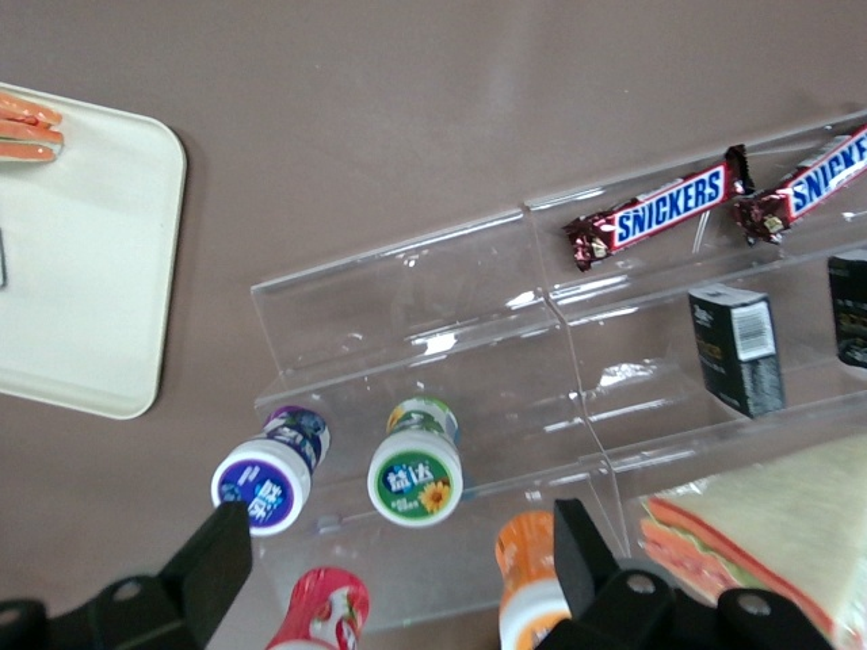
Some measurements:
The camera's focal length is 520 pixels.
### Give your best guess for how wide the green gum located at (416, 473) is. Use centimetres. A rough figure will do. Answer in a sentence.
The green gum located at (416, 473) is roughly 5 centimetres across.

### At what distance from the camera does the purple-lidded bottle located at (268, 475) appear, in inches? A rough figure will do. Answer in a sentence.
Relative to the camera, the purple-lidded bottle located at (268, 475) sits at a depth of 12 inches.

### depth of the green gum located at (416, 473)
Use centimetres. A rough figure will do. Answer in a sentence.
Measured from the camera, the green gum located at (416, 473) is 30 centimetres away.

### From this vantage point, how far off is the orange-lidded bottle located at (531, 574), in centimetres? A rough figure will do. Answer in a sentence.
The distance from the camera to the orange-lidded bottle located at (531, 574) is 27 centimetres.

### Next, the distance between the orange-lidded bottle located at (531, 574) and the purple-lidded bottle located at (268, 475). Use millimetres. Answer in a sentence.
The 3D distance between the orange-lidded bottle located at (531, 574) and the purple-lidded bottle located at (268, 475) comes to 156 millimetres.

